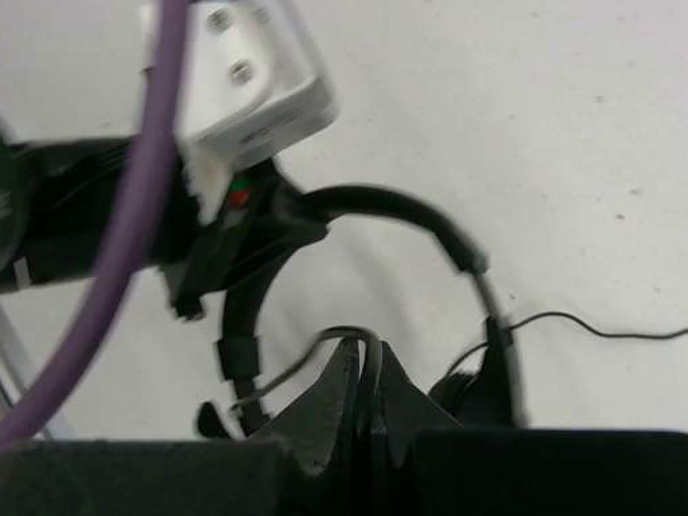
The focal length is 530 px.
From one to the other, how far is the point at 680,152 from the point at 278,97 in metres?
0.453

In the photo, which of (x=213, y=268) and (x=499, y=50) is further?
(x=499, y=50)

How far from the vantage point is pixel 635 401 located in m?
0.437

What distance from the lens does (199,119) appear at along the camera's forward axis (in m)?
0.149

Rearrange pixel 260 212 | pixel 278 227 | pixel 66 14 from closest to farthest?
pixel 260 212 → pixel 278 227 → pixel 66 14

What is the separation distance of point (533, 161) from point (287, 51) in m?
0.363

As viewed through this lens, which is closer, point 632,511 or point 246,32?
point 632,511

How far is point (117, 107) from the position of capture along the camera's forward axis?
1.511 ft

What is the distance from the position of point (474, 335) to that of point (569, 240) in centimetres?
11.9

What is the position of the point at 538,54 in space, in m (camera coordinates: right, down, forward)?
(0.176, -0.185, 0.470)

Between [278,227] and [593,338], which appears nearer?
[278,227]

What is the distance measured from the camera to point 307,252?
1.468 ft

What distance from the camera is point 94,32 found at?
46.7 centimetres

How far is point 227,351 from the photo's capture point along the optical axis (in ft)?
1.022

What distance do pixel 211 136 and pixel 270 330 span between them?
0.306 m

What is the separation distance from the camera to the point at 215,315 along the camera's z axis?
0.441 m

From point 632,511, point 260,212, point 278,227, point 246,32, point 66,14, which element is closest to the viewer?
point 632,511

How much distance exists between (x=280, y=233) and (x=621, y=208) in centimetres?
33.6

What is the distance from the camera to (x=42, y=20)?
0.468 meters

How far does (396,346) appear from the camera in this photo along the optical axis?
17.33 inches

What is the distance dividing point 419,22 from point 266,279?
299 mm

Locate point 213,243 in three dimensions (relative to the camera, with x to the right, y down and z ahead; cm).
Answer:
(-5.1, -0.6, 21.0)

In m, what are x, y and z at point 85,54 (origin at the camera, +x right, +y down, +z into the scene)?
(-0.226, -0.178, 0.465)
